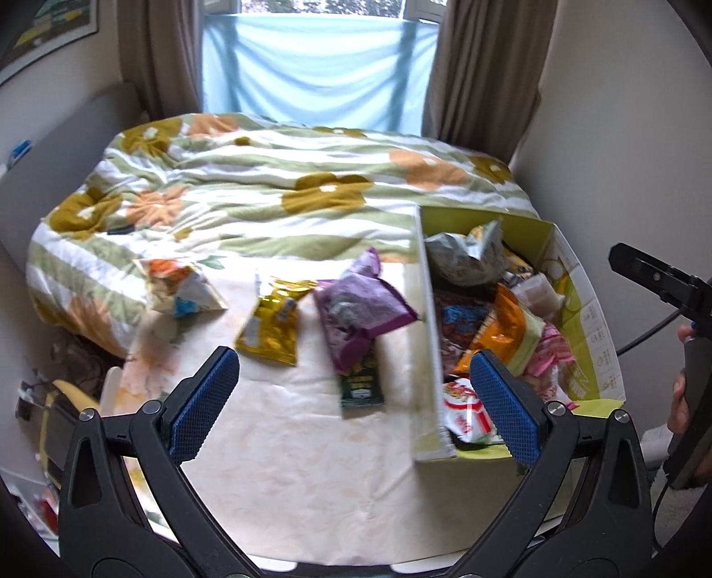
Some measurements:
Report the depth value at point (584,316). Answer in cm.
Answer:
28.4
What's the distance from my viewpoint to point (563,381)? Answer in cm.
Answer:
28.0
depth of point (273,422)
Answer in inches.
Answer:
11.0
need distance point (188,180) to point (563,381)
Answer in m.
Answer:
1.208
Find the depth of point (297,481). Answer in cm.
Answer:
23.8
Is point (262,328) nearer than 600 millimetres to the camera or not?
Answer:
Yes.
